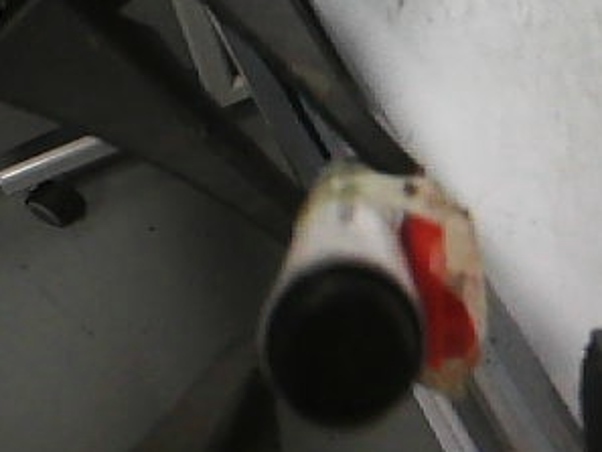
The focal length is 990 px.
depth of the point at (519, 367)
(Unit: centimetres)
approx. 25.1 cm
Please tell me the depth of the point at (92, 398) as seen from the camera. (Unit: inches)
approx. 50.5 in
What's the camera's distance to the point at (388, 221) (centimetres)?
approx. 12.9 cm
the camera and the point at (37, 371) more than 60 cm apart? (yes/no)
yes
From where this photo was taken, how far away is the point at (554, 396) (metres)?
approx. 0.245 m
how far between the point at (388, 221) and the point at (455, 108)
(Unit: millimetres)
approx. 149 mm
